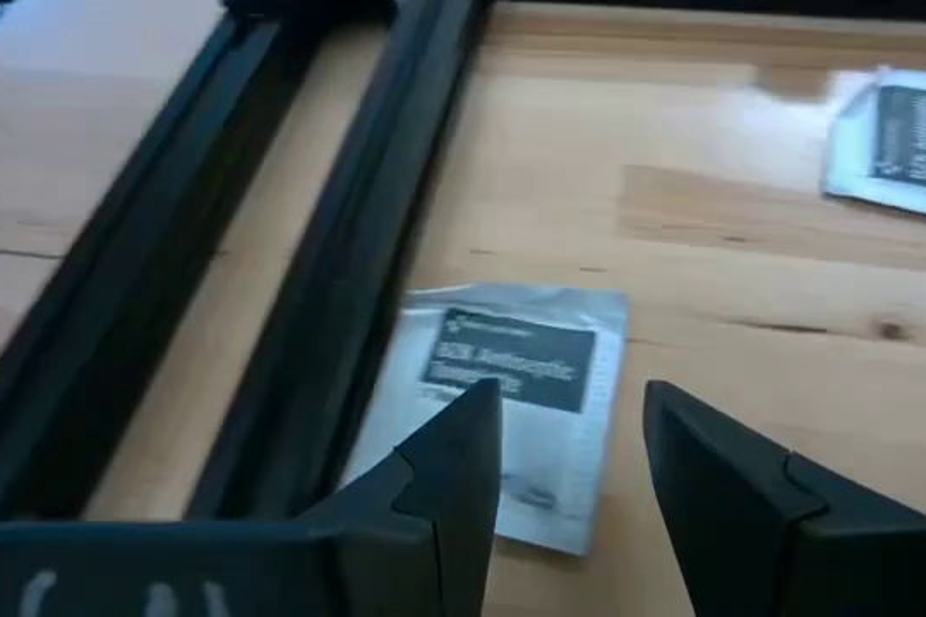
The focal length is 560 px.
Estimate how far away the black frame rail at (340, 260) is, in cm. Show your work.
Physical size ≈ 2.6 cm
Edges: (300, 244), (400, 285)
Size in pixels = √((400 - 300)² + (285 - 244)²) = 108 px
Distance from the camera = focal length · physical size / size in pixels = 560 · 2.6 / 108 = 13.5 cm
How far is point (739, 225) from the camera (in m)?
0.149
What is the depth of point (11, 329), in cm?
13.6
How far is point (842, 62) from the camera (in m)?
0.175
